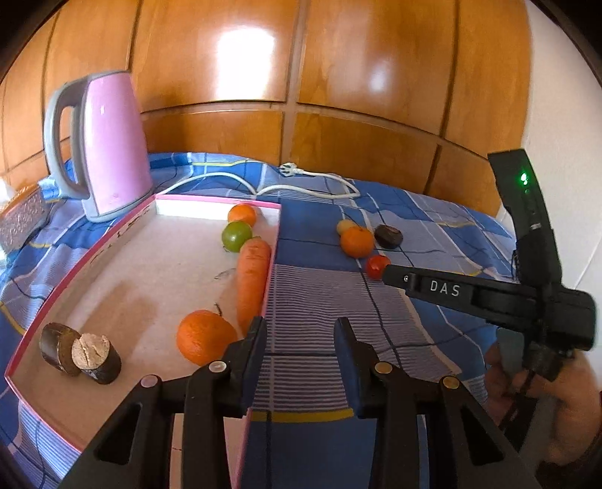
**The point at x=275, y=415 is it farther from camera than the point at x=456, y=147?**
No.

**Quick one: the point at x=430, y=264 or the point at x=349, y=315, which is farther out from the camera?**
The point at x=430, y=264.

**For the point at x=291, y=82 and the point at x=367, y=253, which is farther from the camera?**
The point at x=291, y=82.

**What's the distance to the point at x=164, y=155 from the camera position in cm? Round it.**
41 cm.

**For the log: distance between the point at x=291, y=82 and the point at x=367, y=253 in cm? Round it.**
39 cm.

